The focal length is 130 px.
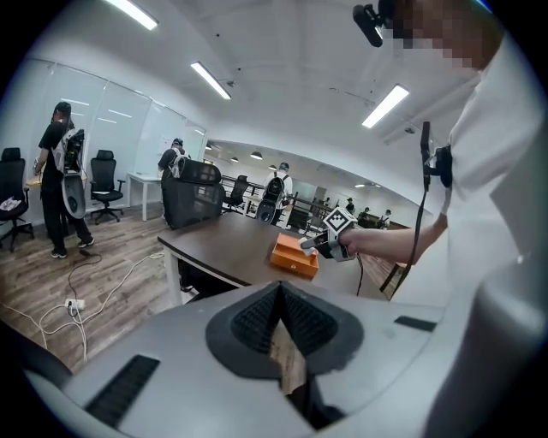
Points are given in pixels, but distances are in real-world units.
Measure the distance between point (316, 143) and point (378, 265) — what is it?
3.691 meters

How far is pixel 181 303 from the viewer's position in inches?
26.68

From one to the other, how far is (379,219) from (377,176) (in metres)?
2.170

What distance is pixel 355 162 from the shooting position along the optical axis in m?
2.927

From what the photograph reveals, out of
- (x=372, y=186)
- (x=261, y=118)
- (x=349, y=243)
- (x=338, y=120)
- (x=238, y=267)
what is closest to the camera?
(x=349, y=243)

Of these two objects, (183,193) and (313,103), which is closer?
(183,193)

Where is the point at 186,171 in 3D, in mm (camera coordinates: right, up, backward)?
(-604, 320, -746)

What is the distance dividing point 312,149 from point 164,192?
10.845 ft

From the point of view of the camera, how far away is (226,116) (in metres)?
3.157

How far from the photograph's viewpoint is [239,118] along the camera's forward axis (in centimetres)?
311.0

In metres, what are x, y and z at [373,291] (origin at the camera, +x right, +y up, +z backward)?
(0.553, -0.411, -0.567)

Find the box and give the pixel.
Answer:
(295, 256)

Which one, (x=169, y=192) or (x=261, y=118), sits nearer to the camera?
(x=169, y=192)

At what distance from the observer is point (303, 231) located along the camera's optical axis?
11.924 feet

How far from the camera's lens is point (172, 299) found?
0.631 meters

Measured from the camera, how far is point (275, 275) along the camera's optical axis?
1.774ft

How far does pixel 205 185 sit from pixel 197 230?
0.413 meters

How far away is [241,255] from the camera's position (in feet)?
2.008
